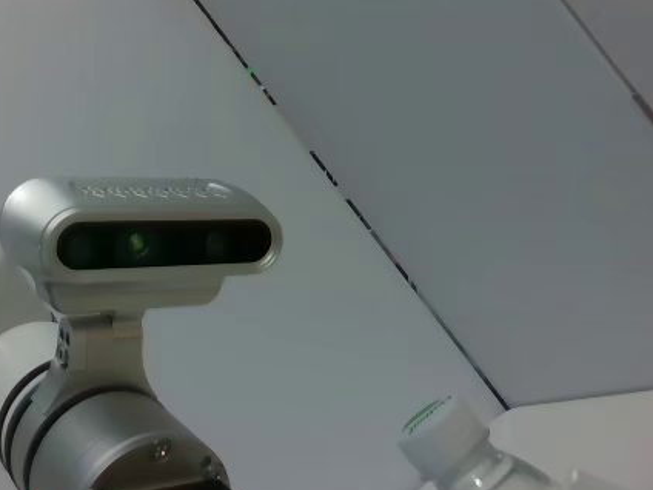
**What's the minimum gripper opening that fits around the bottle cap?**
0.031 m

